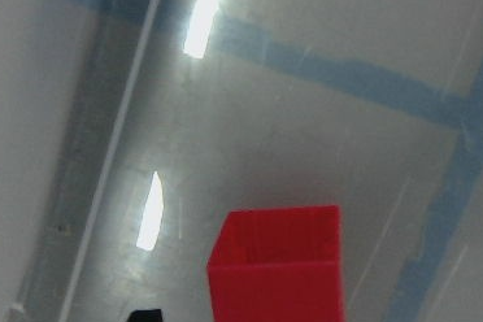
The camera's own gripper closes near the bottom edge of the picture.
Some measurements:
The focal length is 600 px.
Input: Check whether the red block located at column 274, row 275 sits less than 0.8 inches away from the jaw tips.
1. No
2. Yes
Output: 1
